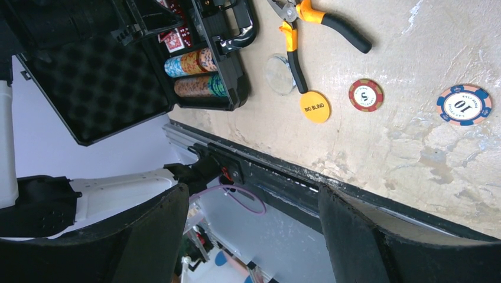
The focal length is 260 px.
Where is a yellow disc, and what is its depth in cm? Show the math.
Location: (315, 107)
Endpoints: (308, 92), (323, 122)
Apparent size = √((323 − 308)² + (122 − 92)²) = 34 px
True size ≈ 4.7 cm
Distance from the camera = focal length × true size / apparent size = 260 × 4.7 / 34 = 35.9 cm
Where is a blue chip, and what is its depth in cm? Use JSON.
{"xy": [464, 105], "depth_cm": 22.9}
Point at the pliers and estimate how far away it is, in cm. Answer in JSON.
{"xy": [341, 28], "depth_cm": 26.1}
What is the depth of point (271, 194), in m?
0.566
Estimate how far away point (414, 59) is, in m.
0.241
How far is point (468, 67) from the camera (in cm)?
21.5
